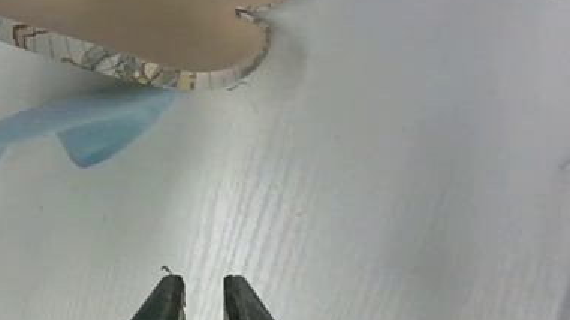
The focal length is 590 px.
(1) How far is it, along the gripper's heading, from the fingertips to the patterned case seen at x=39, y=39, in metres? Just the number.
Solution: 0.126
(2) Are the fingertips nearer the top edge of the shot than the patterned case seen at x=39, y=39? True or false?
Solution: False
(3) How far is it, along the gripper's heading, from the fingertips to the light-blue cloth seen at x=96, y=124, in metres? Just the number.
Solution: 0.137
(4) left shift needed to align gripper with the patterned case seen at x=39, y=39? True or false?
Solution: True
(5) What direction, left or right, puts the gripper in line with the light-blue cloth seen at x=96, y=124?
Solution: left
